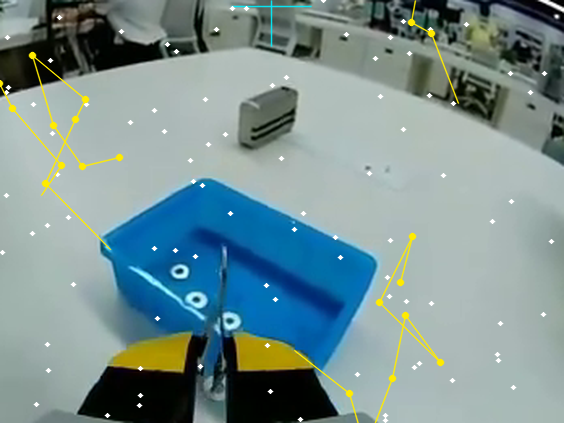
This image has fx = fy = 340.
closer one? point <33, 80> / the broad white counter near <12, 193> broad white counter near <12, 193>
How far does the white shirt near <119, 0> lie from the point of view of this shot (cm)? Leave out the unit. 165.3
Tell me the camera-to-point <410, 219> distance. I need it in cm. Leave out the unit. 40.0
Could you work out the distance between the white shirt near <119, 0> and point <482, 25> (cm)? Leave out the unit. 445.8
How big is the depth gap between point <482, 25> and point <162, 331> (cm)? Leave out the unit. 337.9
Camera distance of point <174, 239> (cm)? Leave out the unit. 28.2
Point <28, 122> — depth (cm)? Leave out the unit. 44.4
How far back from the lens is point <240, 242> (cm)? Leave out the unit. 30.1
